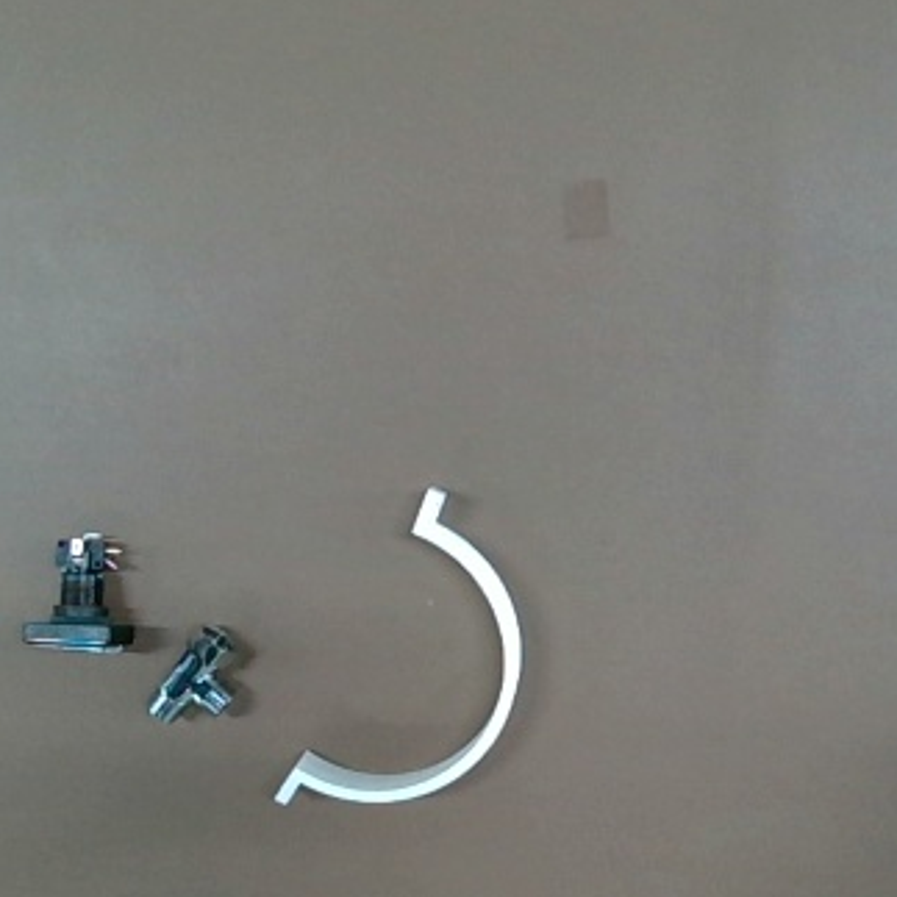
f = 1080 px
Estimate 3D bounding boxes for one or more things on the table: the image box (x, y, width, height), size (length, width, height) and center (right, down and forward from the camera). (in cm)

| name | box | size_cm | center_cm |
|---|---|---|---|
| white curved plastic part | [275, 486, 247, 319] | [19.4, 9.5, 1.9] | [-1.1, 12.9, 58.6] |

